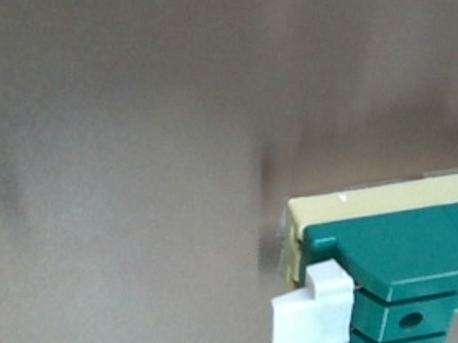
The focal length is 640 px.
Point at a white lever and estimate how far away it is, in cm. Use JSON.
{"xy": [316, 312], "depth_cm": 21.3}
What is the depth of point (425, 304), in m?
0.21
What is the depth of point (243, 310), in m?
0.27
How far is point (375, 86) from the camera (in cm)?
21.4
